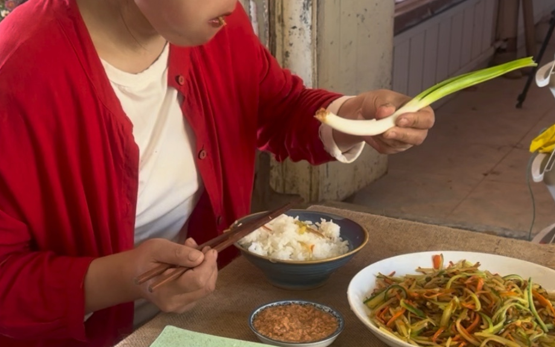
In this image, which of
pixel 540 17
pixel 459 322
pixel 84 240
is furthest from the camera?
pixel 540 17

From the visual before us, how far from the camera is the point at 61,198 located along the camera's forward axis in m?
1.26

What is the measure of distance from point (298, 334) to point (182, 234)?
0.56 metres

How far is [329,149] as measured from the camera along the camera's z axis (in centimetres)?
156

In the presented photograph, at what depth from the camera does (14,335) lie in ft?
3.77

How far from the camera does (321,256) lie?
1288 millimetres

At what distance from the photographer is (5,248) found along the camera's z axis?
1.17 metres

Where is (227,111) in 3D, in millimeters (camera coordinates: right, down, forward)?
(-103, -128, 1583)

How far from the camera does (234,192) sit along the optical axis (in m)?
1.60

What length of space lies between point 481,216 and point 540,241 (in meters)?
1.44

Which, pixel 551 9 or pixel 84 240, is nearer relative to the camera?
pixel 84 240

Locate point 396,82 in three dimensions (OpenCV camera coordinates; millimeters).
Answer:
(686, -531, 4556)

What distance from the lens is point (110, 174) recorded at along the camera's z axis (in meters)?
1.32

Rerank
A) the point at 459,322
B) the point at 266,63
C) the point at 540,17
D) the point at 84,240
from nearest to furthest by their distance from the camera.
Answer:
the point at 459,322, the point at 84,240, the point at 266,63, the point at 540,17

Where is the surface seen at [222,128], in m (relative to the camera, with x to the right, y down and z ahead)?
(-0.11, -0.09, 1.57)

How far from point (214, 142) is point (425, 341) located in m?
0.66

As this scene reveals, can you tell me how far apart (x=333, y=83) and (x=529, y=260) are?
2.07 metres

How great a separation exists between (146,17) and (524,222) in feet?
8.98

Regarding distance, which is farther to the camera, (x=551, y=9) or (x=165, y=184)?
(x=551, y=9)

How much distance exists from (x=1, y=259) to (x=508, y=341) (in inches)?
29.1

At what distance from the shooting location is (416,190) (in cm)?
400

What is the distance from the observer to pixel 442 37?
5098mm

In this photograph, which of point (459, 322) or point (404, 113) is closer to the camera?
point (459, 322)
